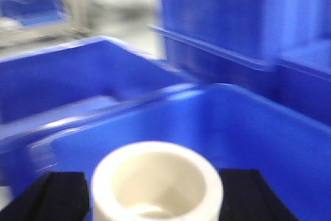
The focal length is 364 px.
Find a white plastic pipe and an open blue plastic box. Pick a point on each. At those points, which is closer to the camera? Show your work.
White plastic pipe: pixel (157, 203), depth ≈ 11.4 cm
Open blue plastic box: pixel (301, 151), depth ≈ 49.3 cm
Comparison: 11.4 < 49.3
Answer: white plastic pipe
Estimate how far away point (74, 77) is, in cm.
100.3
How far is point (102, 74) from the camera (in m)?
1.03
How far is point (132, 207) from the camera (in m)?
0.11
